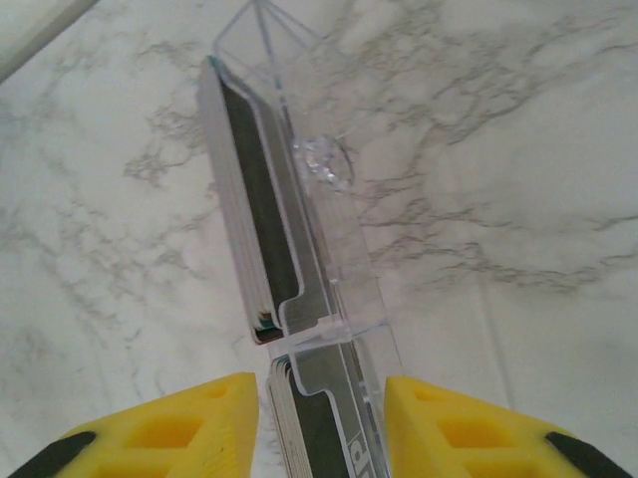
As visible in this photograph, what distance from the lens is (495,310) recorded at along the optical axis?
167 mm

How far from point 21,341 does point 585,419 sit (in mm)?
593

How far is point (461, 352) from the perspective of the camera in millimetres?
175

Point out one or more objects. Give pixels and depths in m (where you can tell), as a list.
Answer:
- credit cards (249, 189): 0.120 m
- clear tray (334, 249)

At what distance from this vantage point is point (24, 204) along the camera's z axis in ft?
1.578

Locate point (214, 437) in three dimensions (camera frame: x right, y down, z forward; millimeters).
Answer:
(-17, 31, 63)

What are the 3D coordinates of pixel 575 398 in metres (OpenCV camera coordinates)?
(0.099, 0.060, 0.150)

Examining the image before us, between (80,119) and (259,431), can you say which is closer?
(259,431)

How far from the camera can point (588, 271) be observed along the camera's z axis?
0.147m

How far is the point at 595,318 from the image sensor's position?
14.6cm

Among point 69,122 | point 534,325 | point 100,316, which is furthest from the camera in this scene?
point 69,122

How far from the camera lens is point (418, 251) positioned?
186mm

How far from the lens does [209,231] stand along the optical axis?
0.275 m

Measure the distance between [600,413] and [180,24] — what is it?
342 millimetres

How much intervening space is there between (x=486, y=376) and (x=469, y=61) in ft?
0.454

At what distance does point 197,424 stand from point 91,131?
0.392 metres

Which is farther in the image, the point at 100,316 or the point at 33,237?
the point at 33,237

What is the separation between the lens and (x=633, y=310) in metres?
0.140
